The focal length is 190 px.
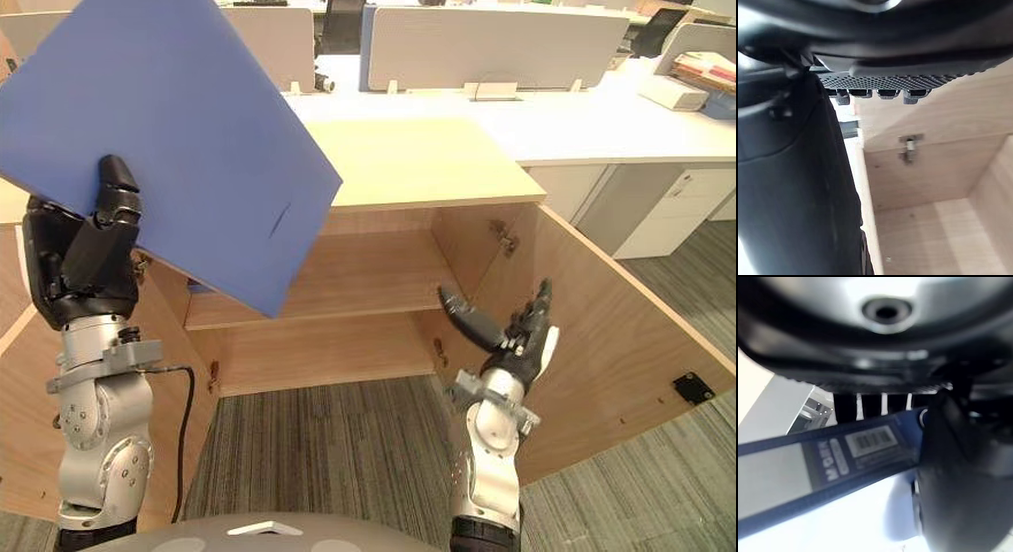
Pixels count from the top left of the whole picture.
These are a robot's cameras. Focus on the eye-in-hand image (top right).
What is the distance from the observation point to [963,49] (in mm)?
56

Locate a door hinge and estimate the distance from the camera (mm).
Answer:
(908,148), 440 mm

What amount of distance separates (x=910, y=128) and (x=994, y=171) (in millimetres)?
290

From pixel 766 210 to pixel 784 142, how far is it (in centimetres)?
2.4

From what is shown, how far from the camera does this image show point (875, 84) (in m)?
0.090

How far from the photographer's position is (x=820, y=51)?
0.178ft

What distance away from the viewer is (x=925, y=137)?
430mm

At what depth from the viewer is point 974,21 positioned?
0.165 ft

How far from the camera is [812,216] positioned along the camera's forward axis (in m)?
0.063

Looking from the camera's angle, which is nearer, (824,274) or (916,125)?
(824,274)

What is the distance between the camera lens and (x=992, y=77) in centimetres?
36.6

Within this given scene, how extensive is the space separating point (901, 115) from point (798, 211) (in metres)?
0.337

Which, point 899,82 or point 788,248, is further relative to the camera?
point 899,82

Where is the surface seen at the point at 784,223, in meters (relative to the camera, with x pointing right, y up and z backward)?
(-0.030, -0.028, -0.060)

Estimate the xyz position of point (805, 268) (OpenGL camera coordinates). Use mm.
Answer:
(-25, -47, -66)

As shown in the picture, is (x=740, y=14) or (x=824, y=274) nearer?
(x=740, y=14)

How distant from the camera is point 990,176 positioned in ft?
1.776

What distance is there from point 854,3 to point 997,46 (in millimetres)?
41
